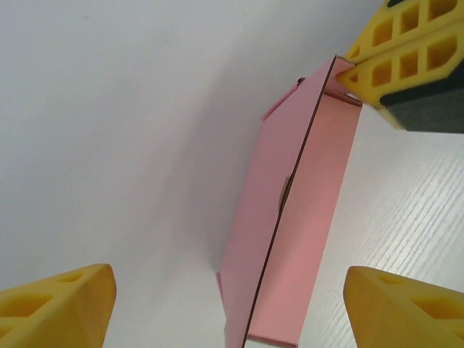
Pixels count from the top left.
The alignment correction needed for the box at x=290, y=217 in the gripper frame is 32 millimetres to the right and 21 millimetres down.
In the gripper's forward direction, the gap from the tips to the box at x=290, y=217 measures 66 millimetres.
